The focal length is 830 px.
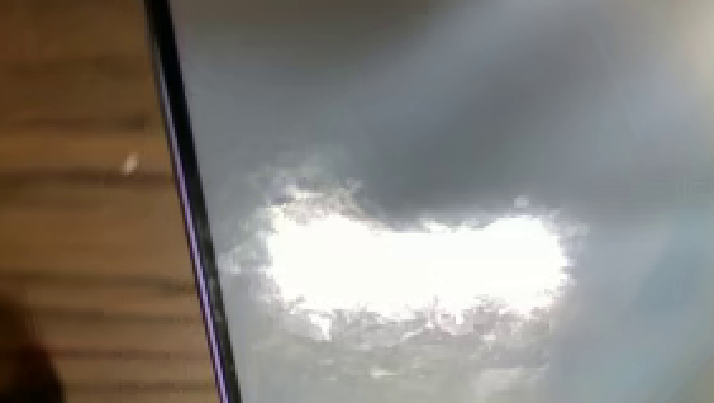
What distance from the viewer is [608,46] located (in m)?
0.073

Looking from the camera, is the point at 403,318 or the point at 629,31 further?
the point at 403,318

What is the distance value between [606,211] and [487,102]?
0.73 inches

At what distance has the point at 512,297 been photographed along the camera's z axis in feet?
0.295

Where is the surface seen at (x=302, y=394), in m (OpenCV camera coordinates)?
(-0.006, 0.022, 0.099)

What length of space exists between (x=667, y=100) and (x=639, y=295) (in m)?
0.024

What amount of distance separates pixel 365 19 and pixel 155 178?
0.088ft

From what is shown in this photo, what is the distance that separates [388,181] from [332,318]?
0.019 metres

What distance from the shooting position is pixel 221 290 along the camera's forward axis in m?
0.090

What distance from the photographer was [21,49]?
0.244 feet

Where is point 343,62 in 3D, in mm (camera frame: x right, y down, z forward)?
(-1, -13, 74)

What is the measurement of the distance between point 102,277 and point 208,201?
0.016 m

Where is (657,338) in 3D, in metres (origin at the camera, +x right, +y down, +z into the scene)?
(0.035, 0.016, 0.094)

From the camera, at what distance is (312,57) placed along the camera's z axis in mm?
74

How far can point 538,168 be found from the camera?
0.263ft

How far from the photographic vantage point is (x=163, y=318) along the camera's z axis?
0.094m

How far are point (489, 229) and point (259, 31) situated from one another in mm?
31

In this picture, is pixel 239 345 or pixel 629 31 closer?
pixel 629 31

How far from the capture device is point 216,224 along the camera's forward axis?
8.5 cm

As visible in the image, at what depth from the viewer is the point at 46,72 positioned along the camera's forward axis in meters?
0.076
